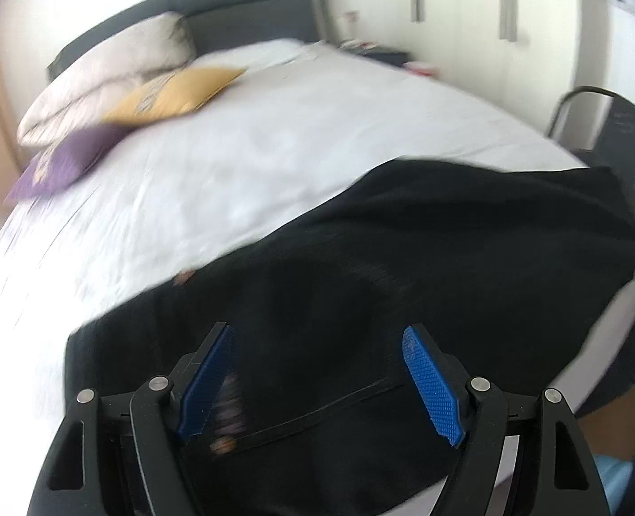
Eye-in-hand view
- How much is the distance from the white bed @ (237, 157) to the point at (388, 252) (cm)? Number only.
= 37.3
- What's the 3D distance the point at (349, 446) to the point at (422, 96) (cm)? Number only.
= 84.7
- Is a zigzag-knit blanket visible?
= No
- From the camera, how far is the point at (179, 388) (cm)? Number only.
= 6.8
